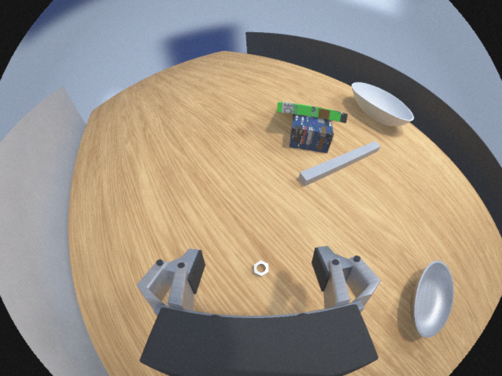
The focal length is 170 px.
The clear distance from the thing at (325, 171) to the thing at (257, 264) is 0.102 metres.
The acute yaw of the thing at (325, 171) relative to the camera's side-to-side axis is 24 degrees.
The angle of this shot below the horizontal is 56 degrees.
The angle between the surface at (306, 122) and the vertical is 90 degrees.
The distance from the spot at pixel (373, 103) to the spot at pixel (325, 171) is 0.322 metres.
